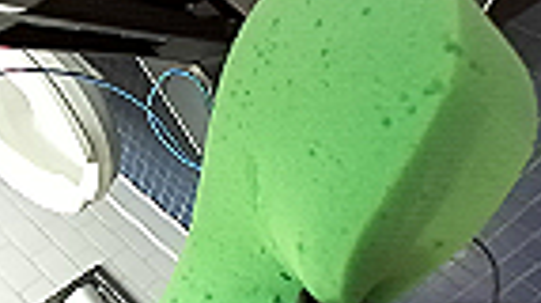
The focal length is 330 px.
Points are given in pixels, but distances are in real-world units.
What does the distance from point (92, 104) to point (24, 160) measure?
339 millimetres

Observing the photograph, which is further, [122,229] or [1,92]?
[122,229]

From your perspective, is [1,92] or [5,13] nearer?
[5,13]

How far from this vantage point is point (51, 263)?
1.056 meters

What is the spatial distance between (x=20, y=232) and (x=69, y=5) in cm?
119.2

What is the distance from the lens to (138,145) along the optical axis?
1.177 meters

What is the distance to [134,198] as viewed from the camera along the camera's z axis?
1.306 metres

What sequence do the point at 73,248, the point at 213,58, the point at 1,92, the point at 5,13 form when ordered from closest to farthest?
the point at 5,13 → the point at 213,58 → the point at 1,92 → the point at 73,248

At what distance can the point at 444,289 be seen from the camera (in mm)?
766

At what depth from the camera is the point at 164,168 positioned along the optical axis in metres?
1.155

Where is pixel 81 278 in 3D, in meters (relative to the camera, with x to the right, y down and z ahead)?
(-0.609, 0.409, 1.048)

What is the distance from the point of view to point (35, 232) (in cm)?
110.8

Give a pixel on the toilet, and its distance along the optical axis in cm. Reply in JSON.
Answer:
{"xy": [43, 138], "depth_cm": 86.9}

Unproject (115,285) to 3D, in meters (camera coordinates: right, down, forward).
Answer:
(-0.508, 0.440, 1.068)

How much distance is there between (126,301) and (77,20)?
3.453ft

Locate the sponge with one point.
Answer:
(365,153)

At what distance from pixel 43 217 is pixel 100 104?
0.745 metres

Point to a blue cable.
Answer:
[153, 107]

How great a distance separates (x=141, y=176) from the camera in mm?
1242

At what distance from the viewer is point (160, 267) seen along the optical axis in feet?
3.785
